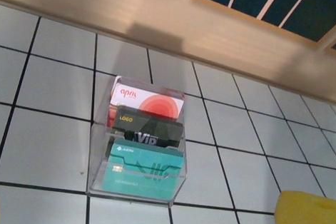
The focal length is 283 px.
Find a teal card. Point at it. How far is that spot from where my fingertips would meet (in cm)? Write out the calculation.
Where the fingertips would meet: pixel (136, 204), depth ≈ 9.4 cm
Teal card: pixel (144, 167), depth ≈ 31.1 cm
Ahead = object depth - fingertip depth = 31.1 - 9.4 = 21.7 cm
Right of the fingertips ≈ 1.2 cm
Down from the fingertips ≈ 3.9 cm
Total distance = √(ahead² + right² + down²) = √(21.7² + 1.2² + 3.9²) = 22.1 cm
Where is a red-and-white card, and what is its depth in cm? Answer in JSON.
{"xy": [151, 103], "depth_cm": 34.0}
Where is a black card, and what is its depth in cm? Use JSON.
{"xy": [148, 128], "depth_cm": 33.2}
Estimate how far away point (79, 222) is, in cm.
28.6
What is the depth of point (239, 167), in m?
0.427
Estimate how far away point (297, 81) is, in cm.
68.5
